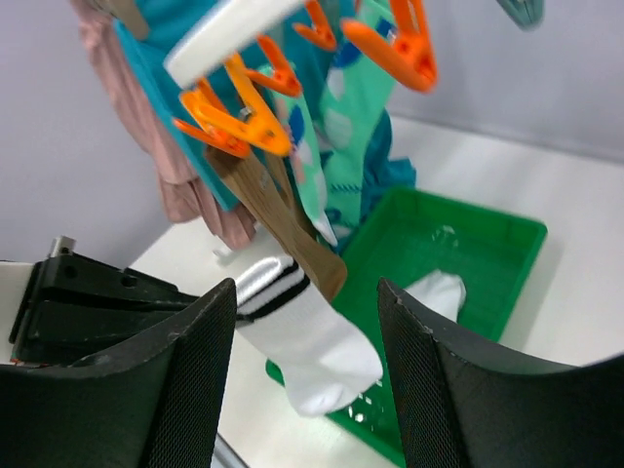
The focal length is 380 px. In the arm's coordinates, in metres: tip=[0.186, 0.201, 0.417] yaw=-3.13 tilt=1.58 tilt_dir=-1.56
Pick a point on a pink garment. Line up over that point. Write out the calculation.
Pink garment: at (187, 199)
Going straight down, the gripper lands: below the picture
Error right in the picture ≈ -0.226 m
Error up in the picture ≈ 0.297 m
Picture right, in the arm's axes = (cos(yaw), sin(yaw)) = (cos(-3.13), sin(-3.13)) = (-1.000, -0.012)
Picture up, in the arm's axes = (-sin(yaw), cos(yaw)) = (0.012, -1.000)
Move = error right · picture right + error up · picture up = -0.226 · (-1.000, -0.012) + 0.297 · (0.012, -1.000) = (0.230, -0.294) m
Target = tip + move = (0.186, 0.201) + (0.230, -0.294) = (0.416, -0.093) m
Length of the move = √(0.230² + (-0.294)²) = 0.373 m
Lined up to begin with (within 0.02 m)? 0.373 ≥ 0.02, so no
